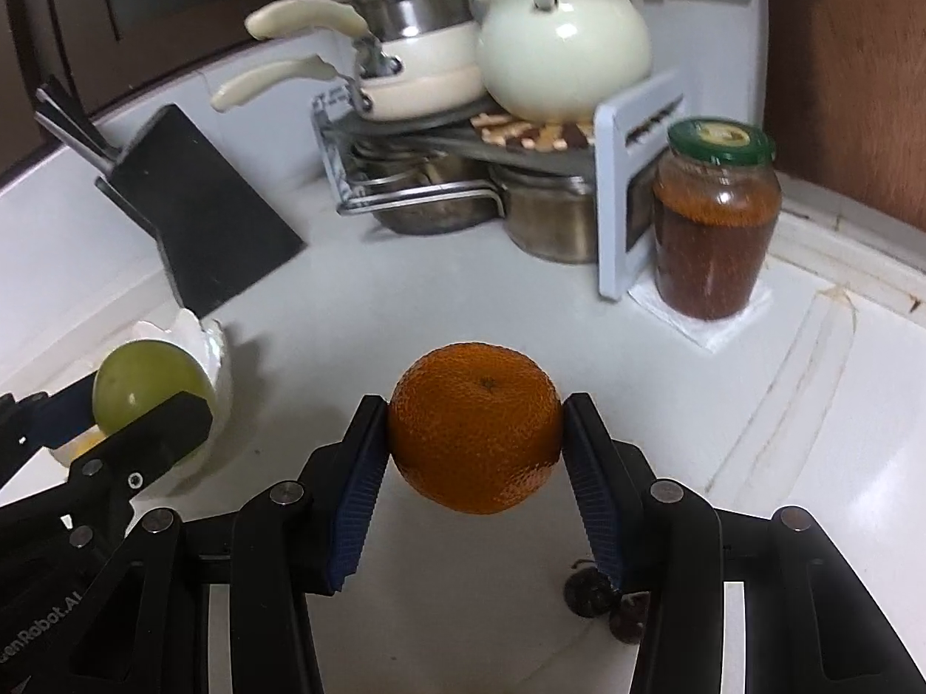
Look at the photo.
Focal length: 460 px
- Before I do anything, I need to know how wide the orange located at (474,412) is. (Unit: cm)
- Approx. 4.2 centimeters.
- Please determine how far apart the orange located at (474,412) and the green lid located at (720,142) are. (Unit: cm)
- Approx. 26.9 centimeters.
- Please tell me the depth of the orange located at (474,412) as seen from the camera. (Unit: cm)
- Approx. 10.2 centimeters.
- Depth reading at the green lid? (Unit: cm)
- Approx. 27.0 centimeters.
